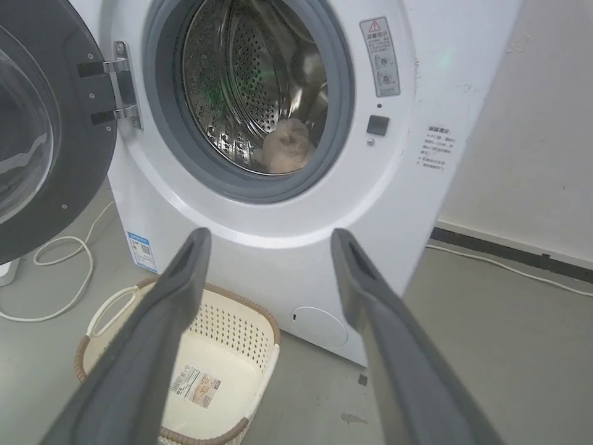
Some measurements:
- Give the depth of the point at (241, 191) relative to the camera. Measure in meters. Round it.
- 0.51 m
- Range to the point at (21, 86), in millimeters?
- 315 mm
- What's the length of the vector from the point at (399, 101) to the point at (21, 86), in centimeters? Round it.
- 45 cm
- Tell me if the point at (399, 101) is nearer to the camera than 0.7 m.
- yes
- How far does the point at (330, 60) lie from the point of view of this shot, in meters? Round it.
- 0.35 m
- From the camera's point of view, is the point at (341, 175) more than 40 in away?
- no
